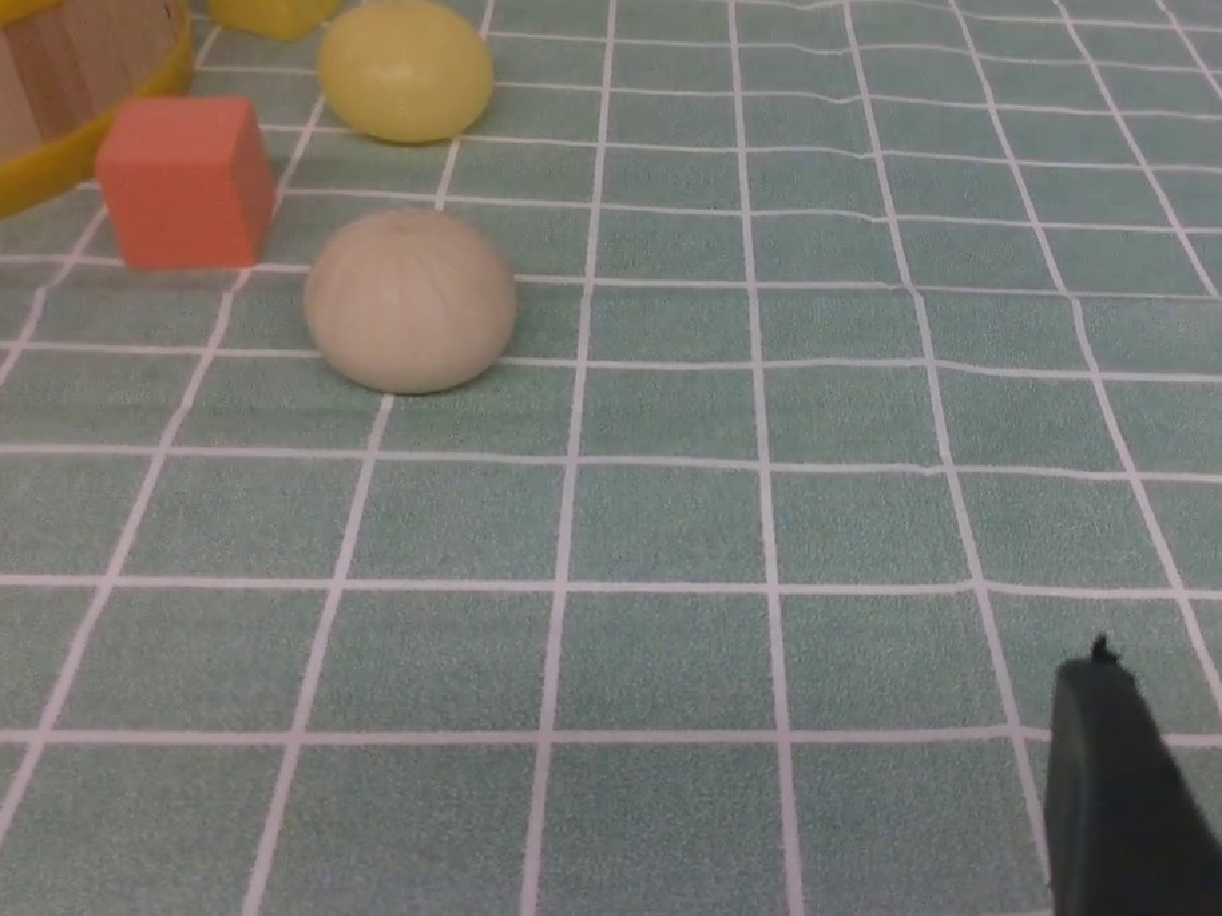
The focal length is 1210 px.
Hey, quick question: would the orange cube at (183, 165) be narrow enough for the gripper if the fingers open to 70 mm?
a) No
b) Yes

b

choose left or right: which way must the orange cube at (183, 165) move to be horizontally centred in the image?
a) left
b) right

b

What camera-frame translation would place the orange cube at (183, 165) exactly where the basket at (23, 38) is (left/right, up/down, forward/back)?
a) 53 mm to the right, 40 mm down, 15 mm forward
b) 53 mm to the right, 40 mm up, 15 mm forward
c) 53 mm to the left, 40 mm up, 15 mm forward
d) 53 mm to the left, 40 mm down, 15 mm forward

c

